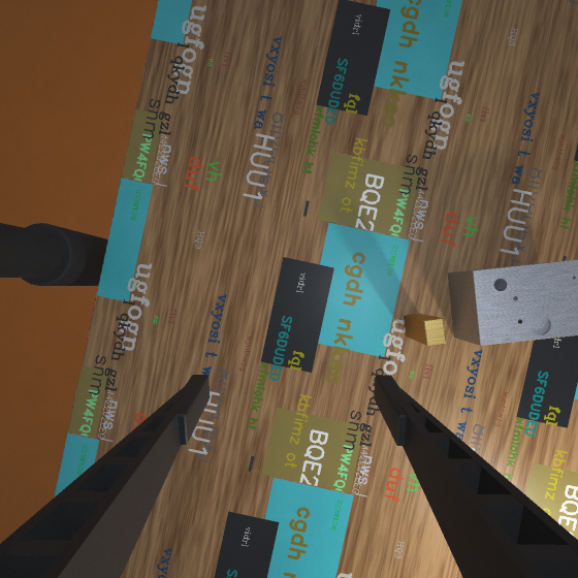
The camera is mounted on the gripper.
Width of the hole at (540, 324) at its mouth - 3 cm
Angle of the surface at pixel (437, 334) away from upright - 90°
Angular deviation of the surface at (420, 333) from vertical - 1°
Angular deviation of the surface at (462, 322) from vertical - 0°
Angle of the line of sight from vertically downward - 1°
